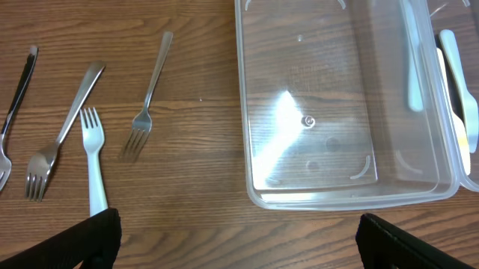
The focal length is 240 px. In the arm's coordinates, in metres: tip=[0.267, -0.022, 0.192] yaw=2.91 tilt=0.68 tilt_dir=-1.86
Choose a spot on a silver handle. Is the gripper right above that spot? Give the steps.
Silver handle: pixel (97, 66)
Spot straight below the gripper: (231, 199)
Offset right in the image ≈ -0.178 m
Offset up in the image ≈ 0.168 m
Image right, in the arm's axes = (cos(yaw), sin(yaw)) = (cos(2.91), sin(2.91)) = (-0.973, 0.230)
Image up, in the arm's axes = (-sin(yaw), cos(yaw)) = (-0.230, -0.973)
Move = offset right · image right + offset up · image up = -0.178 · (-0.973, 0.230) + 0.168 · (-0.230, -0.973) = (0.135, -0.204) m
Target = tip + move = (0.267, -0.022) + (0.135, -0.204) = (0.402, -0.226) m
Length of the move = √(0.135² + (-0.204)²) = 0.245 m
Lined up (within 0.02 m)? 0.245 ≥ 0.02, so no
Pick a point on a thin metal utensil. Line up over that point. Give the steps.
Thin metal utensil: pixel (42, 161)
Spot straight below the gripper: (231, 199)
Offset right in the image ≈ -0.222 m
Offset up in the image ≈ 0.041 m
Image right, in the arm's axes = (cos(yaw), sin(yaw)) = (cos(2.91), sin(2.91)) = (-0.973, 0.230)
Image up, in the arm's axes = (-sin(yaw), cos(yaw)) = (-0.230, -0.973)
Move = offset right · image right + offset up · image up = -0.222 · (-0.973, 0.230) + 0.041 · (-0.230, -0.973) = (0.207, -0.091) m
Target = tip + move = (0.267, -0.022) + (0.207, -0.091) = (0.474, -0.113) m
Length of the move = √(0.207² + (-0.091)²) = 0.226 m
Lined up to begin with (within 0.02 m)? 0.226 ≥ 0.02, so no
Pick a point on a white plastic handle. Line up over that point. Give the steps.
White plastic handle: pixel (446, 36)
Spot straight below the gripper: (231, 199)
Offset right in the image ≈ 0.296 m
Offset up in the image ≈ 0.223 m
Image right, in the arm's axes = (cos(yaw), sin(yaw)) = (cos(2.91), sin(2.91)) = (-0.973, 0.230)
Image up, in the arm's axes = (-sin(yaw), cos(yaw)) = (-0.230, -0.973)
Move = offset right · image right + offset up · image up = 0.296 · (-0.973, 0.230) + 0.223 · (-0.230, -0.973) = (-0.339, -0.149) m
Target = tip + move = (0.267, -0.022) + (-0.339, -0.149) = (-0.072, -0.171) m
Length of the move = √((-0.339)² + (-0.149)²) = 0.370 m
Lined up to begin with (within 0.02 m)? 0.370 ≥ 0.02, so no
